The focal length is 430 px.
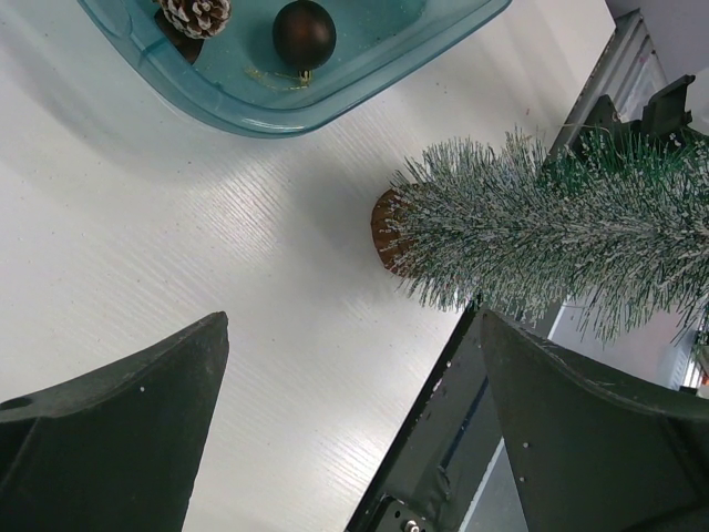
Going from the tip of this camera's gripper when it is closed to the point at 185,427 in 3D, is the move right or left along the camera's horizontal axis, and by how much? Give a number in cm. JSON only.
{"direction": "left", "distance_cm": 4.3}

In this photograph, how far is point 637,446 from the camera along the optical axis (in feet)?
0.22

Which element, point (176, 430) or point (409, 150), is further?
point (409, 150)

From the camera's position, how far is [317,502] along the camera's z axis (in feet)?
1.15

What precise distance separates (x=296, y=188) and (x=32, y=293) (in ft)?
0.62

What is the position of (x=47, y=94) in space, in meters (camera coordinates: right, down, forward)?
(-0.186, -0.104, 0.256)

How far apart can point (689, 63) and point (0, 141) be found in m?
0.93

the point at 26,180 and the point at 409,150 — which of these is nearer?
the point at 26,180

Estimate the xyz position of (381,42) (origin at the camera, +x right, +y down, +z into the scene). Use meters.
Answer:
(0.022, -0.210, 0.399)

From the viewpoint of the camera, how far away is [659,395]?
76 millimetres

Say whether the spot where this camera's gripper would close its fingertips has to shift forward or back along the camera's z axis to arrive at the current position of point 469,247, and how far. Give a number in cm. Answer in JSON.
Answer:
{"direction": "forward", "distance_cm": 14.4}

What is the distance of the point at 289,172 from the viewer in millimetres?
344

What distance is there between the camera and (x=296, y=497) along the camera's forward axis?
339mm

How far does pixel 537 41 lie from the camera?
0.54m

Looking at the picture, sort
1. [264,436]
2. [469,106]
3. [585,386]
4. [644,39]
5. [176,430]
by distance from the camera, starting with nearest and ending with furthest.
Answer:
[585,386], [176,430], [264,436], [469,106], [644,39]

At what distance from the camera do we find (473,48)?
0.47 metres

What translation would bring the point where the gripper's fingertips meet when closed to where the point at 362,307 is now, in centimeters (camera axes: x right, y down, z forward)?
(0.6, 1.5, 23.0)

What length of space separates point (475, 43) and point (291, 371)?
1.313ft

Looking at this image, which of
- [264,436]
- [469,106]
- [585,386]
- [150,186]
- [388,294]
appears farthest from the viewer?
[469,106]

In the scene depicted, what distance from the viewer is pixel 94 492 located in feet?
0.24

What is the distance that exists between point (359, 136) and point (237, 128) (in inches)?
6.47

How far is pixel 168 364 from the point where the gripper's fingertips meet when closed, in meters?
0.06

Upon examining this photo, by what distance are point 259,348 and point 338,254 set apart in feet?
0.33

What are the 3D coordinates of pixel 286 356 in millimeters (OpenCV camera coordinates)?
(-56, 68, 338)

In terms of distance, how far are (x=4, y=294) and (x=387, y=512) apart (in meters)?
0.34

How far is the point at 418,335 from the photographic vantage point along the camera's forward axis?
41.6 cm

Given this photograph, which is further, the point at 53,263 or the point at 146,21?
the point at 53,263
